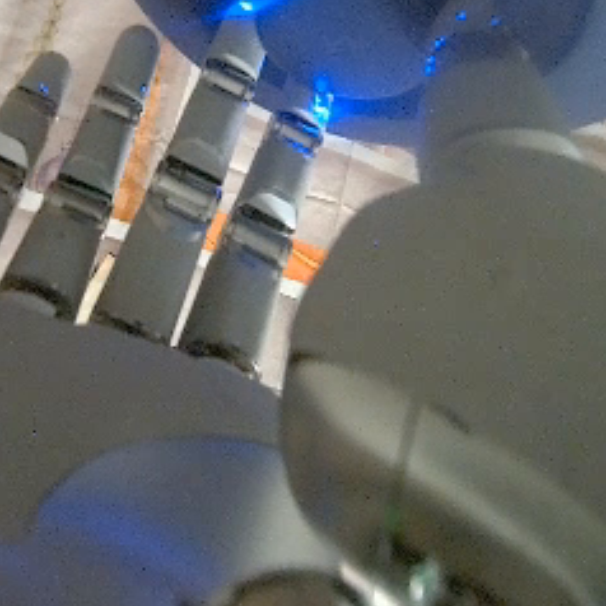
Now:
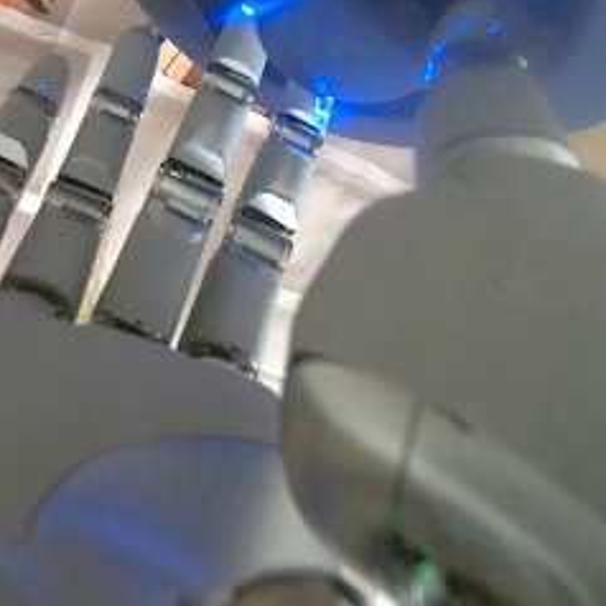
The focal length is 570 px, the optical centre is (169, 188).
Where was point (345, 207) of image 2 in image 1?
hidden
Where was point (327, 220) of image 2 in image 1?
hidden
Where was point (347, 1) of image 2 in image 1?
moved
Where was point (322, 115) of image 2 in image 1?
moved
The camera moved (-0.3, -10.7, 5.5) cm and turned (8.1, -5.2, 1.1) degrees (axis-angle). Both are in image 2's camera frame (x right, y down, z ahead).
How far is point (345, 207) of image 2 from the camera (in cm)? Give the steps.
Match in image 1: hidden, so can't triangulate
Depth by eye ≈ 59.0 cm
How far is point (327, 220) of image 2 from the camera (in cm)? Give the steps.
Match in image 1: hidden, so can't triangulate
Depth by eye ≈ 58.0 cm
